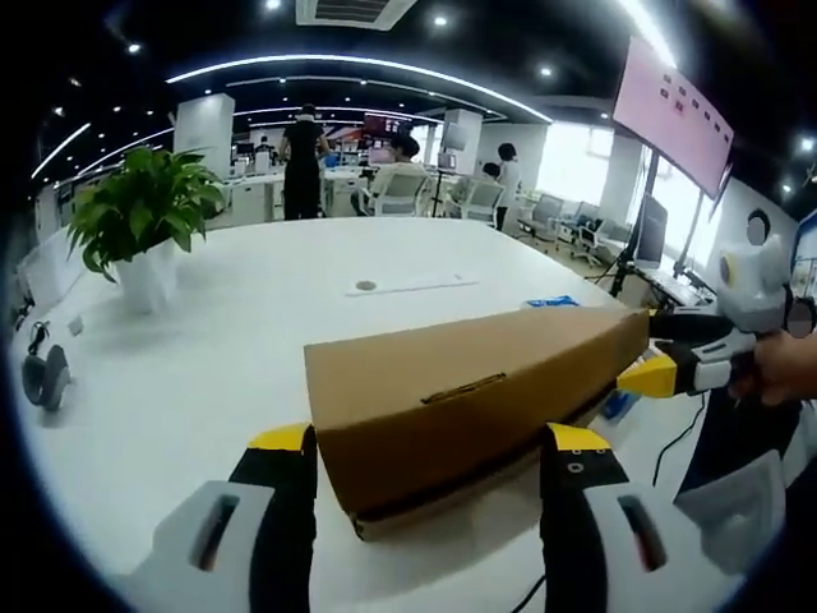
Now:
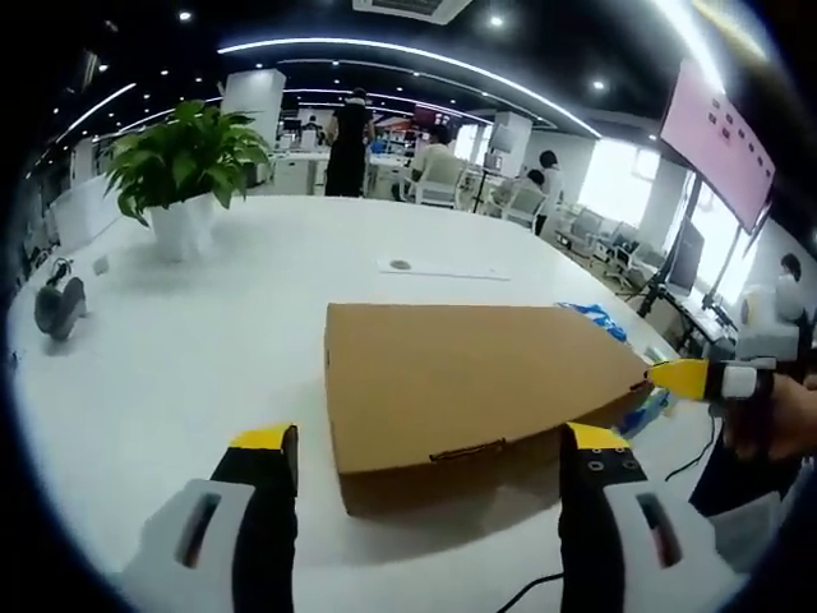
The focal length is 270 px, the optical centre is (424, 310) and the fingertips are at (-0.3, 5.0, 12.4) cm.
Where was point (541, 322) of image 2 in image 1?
[512, 329]
